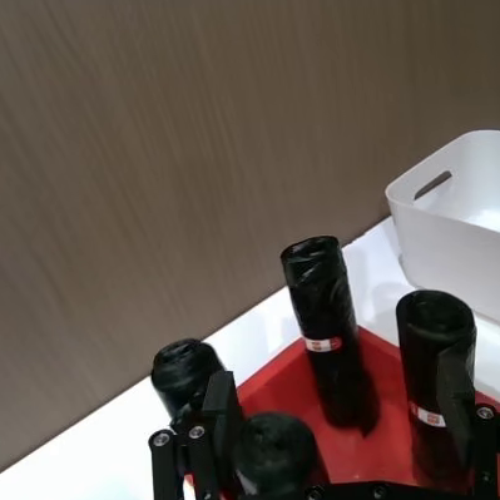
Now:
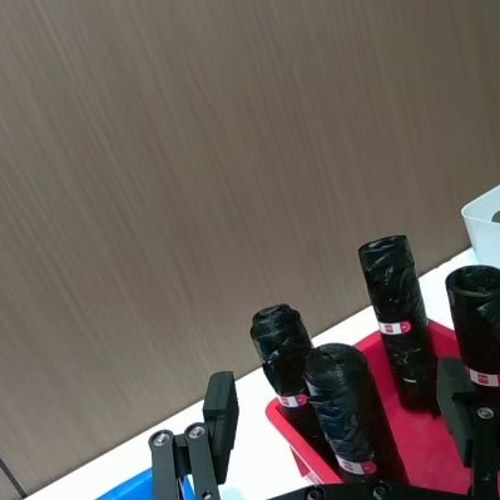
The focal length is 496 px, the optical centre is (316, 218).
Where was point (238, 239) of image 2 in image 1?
[125, 229]
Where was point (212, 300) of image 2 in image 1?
[94, 303]
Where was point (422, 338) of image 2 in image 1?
[352, 350]
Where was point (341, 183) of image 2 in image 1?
[249, 156]
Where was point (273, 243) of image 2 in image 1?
[169, 230]
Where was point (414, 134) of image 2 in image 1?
[332, 98]
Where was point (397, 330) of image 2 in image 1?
[326, 347]
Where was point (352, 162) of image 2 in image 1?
[263, 130]
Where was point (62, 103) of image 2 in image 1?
out of view
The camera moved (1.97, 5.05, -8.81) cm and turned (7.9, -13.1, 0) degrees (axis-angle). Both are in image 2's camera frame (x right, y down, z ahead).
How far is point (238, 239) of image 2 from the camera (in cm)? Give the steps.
Same point in image 1: (125, 229)
Lens distortion: small
With the camera's turn undone = (125, 229) rotated by (-7.9, 13.1, 0) degrees = (245, 296)
Parallax in y = 296 − 239 = 57 px
Pixels from centre = 296 − 218 = 78 px
Depth = (focal length × move down − pixels from centre × move ahead) ÷ parallax = (496 × 5.05 − 78 × (-8.81)) ÷ 57 = (2504.8 − (-687.18)) ÷ 57 = 3191.98 ÷ 57 = 56.0 cm
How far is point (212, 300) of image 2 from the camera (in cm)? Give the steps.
Same point in image 1: (94, 303)
Lens distortion: small
With the camera's turn undone = (94, 303) rotated by (-7.9, 13.1, 0) degrees = (215, 367)
Parallax in y = 367 − 300 = 67 px
Pixels from centre = 367 − 218 = 149 px
Depth = (focal length × move down − pixels from centre × move ahead) ÷ parallax = (496 × 5.05 − 149 × (-8.81)) ÷ 67 = (2504.8 − (-1312.69)) ÷ 67 = 3817.49 ÷ 67 = 57.0 cm
